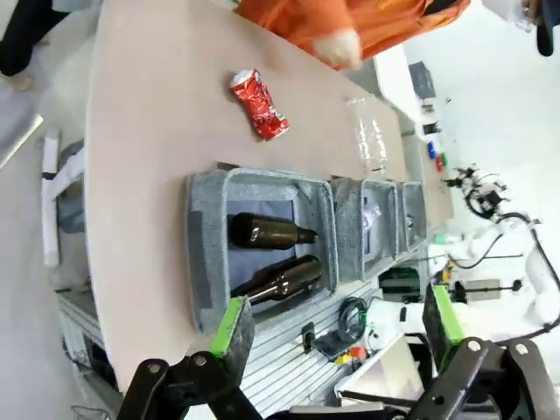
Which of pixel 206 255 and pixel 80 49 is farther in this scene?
pixel 80 49

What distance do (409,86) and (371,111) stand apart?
768 mm

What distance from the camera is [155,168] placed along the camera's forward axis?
39.3cm

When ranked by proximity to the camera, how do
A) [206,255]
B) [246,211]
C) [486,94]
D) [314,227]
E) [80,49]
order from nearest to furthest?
[206,255]
[246,211]
[314,227]
[80,49]
[486,94]

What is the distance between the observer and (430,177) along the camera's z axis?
6.434 feet

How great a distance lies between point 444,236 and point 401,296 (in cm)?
63.6

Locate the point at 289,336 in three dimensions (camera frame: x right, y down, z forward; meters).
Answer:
(0.025, 0.325, 0.805)

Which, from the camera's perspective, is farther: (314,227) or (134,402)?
(314,227)

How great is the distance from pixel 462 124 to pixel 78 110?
333.1 centimetres

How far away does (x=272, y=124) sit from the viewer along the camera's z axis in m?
0.527

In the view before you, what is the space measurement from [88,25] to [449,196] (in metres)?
2.818

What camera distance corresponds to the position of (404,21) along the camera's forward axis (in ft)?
2.050

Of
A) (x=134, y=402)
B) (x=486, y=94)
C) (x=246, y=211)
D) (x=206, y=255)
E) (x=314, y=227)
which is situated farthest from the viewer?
(x=486, y=94)

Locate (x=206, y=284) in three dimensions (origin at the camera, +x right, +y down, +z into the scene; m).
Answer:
(-0.095, 0.091, 0.398)

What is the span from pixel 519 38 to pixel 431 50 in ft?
3.054

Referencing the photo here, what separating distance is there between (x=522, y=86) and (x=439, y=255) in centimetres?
220.0

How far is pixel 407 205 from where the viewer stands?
115.1 cm

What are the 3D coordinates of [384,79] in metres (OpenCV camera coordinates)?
(0.451, -0.584, 1.232)

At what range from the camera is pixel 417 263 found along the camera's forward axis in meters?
1.994

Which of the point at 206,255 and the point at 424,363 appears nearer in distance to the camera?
the point at 206,255

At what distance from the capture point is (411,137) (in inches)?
70.52

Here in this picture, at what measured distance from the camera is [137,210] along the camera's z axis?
36.9 centimetres

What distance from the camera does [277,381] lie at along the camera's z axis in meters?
0.747
